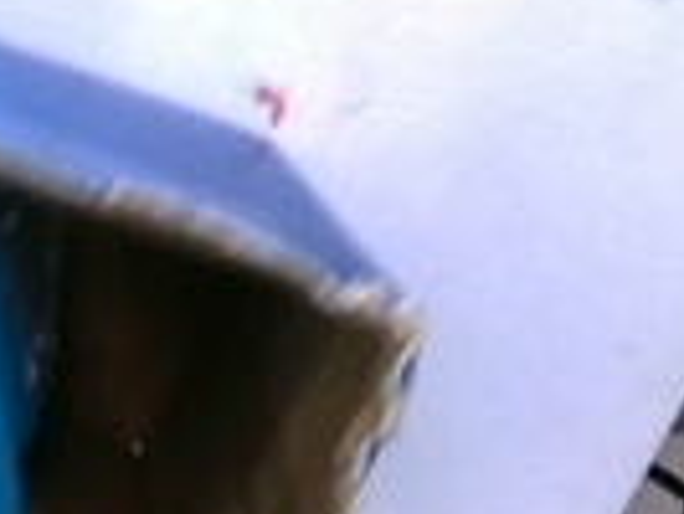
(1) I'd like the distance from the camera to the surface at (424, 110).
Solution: Approx. 31.5 cm.
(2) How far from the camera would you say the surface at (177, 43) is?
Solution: Approx. 29.7 cm.
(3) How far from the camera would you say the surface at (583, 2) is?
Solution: Approx. 31.8 cm.
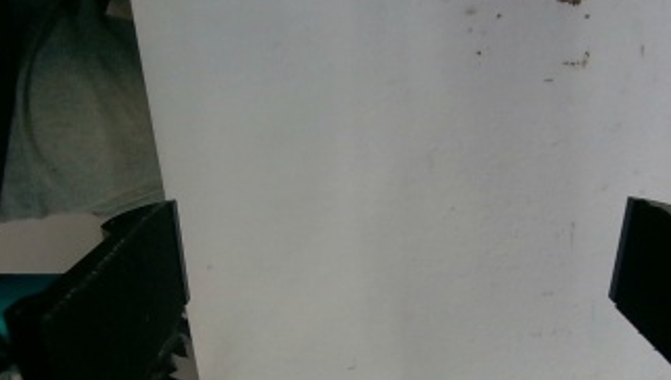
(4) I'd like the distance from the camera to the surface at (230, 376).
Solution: Approx. 29.7 cm.
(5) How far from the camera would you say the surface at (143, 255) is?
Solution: Approx. 8.4 cm.
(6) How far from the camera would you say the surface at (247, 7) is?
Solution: Approx. 24.7 cm.
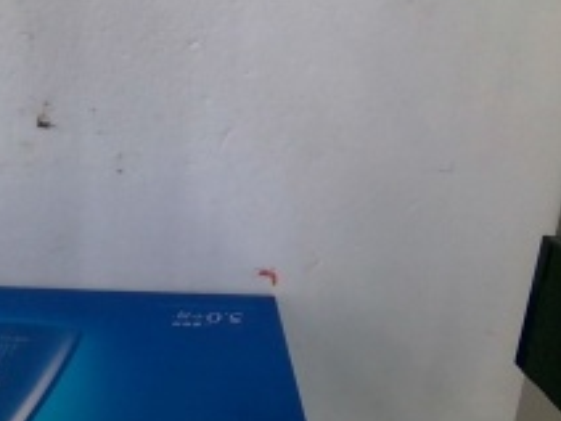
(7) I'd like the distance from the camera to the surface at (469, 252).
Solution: Approx. 30.6 cm.
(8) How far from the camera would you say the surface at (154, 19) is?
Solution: Approx. 25.7 cm.
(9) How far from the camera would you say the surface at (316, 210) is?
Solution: Approx. 28.9 cm.
